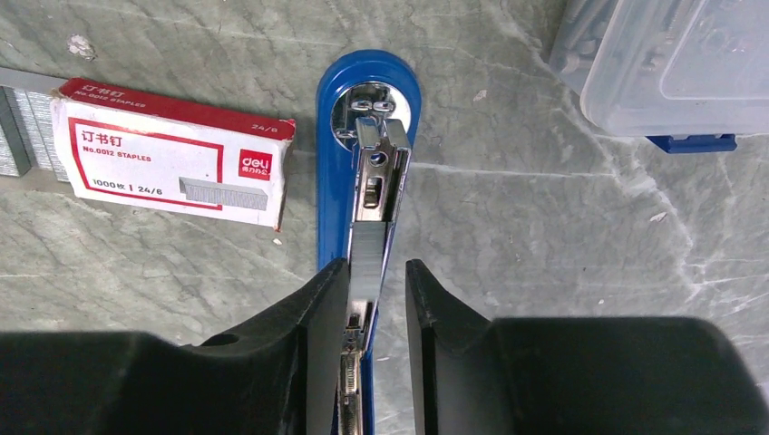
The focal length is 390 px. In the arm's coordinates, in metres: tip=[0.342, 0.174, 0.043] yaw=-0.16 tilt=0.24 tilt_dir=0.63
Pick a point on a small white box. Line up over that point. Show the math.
Small white box: at (168, 154)
Where the gripper would land: (375, 258)
Error right in the image ~ -0.062 m
Error up in the image ~ 0.047 m
Image right, in the arm's axes = (cos(yaw), sin(yaw)) = (cos(-0.16), sin(-0.16)) = (0.987, -0.159)
Image up, in the arm's axes = (-sin(yaw), cos(yaw)) = (0.159, 0.987)
Move = error right * image right + error up * image up = -0.062 * (0.987, -0.159) + 0.047 * (0.159, 0.987) = (-0.054, 0.056) m
Target = tip + move = (0.342, 0.174) + (-0.054, 0.056) = (0.288, 0.230) m
Distance to move = sqrt((-0.054)**2 + 0.056**2) = 0.078 m
Lined up to begin with (within 0.02 m)? 0.078 >= 0.02, so no
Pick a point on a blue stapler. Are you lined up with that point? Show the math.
Blue stapler: at (328, 181)
Where the gripper would land: (375, 258)
Error right in the image ~ -0.015 m
Error up in the image ~ 0.021 m
Image right, in the arm's axes = (cos(yaw), sin(yaw)) = (cos(-0.16), sin(-0.16)) = (0.987, -0.159)
Image up, in the arm's axes = (-sin(yaw), cos(yaw)) = (0.159, 0.987)
Move = error right * image right + error up * image up = -0.015 * (0.987, -0.159) + 0.021 * (0.159, 0.987) = (-0.011, 0.023) m
Target = tip + move = (0.342, 0.174) + (-0.011, 0.023) = (0.331, 0.197) m
Distance to move = sqrt((-0.011)**2 + 0.023**2) = 0.025 m
Lined up (within 0.02 m)? 0.025 >= 0.02, so no
